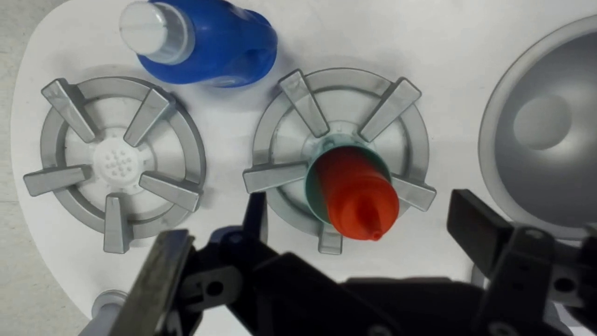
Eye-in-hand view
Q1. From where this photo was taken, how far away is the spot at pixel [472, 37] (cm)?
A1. 24.3 centimetres

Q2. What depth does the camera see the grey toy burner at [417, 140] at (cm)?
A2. 25.4 centimetres

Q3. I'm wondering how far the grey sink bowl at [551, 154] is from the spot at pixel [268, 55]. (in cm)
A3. 23.7 centimetres

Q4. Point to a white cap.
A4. [149, 31]

